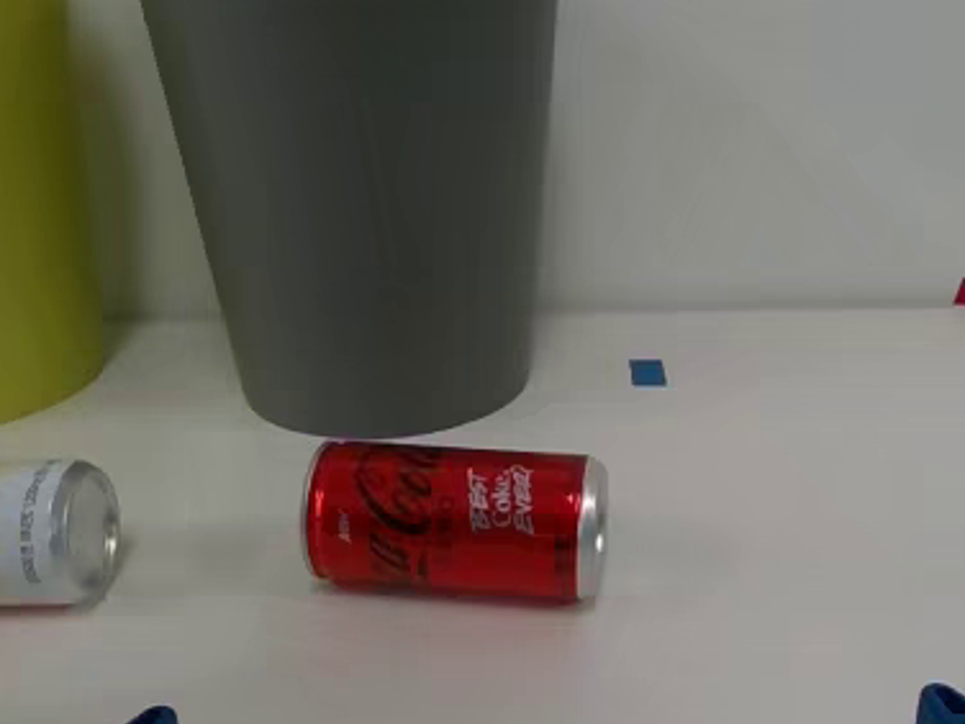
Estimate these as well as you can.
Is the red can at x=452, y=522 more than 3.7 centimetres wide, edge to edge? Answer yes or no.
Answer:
Yes.
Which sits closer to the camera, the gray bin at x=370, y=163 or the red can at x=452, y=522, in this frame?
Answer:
The red can.
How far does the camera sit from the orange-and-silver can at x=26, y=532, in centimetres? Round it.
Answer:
Approximately 34 centimetres.
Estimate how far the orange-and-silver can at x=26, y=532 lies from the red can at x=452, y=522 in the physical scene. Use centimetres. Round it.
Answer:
Approximately 14 centimetres.
